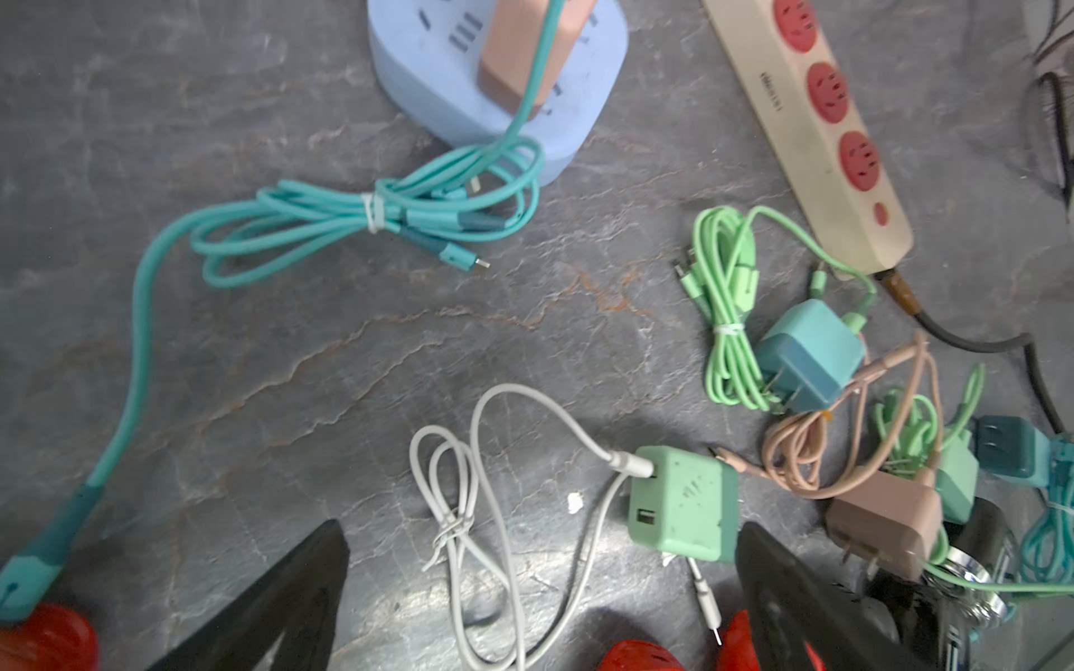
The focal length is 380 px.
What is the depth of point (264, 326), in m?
0.135
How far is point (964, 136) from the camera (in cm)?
35.1
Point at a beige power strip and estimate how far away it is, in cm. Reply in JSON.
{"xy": [792, 80], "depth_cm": 22.4}
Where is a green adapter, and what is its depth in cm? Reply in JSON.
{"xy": [684, 504], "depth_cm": 15.7}
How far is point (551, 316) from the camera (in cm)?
17.7
